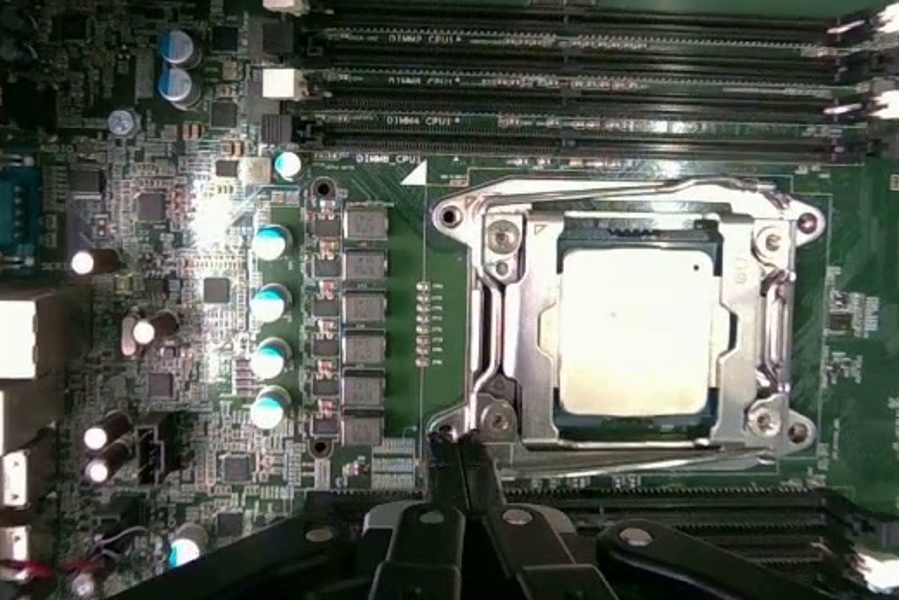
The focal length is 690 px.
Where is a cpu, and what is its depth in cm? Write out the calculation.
Position in the image: (633, 331)
Endpoints: (634, 248), (634, 415)
Apparent size = 415 - 248 = 167 px
Physical size ≈ 4.3 cm
Depth = focal length × physical size / apparent size = 690 × 4.3 / 167 = 17.8 cm
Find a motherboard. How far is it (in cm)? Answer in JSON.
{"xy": [220, 241], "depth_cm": 17.5}
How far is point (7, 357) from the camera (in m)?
0.145
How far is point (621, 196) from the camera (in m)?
0.178
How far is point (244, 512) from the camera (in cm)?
17.9
